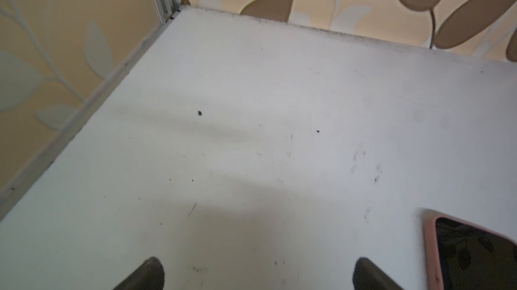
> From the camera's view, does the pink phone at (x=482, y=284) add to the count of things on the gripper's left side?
no
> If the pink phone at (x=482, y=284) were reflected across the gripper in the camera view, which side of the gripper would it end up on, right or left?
left
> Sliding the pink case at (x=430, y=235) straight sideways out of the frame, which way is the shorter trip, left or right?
right
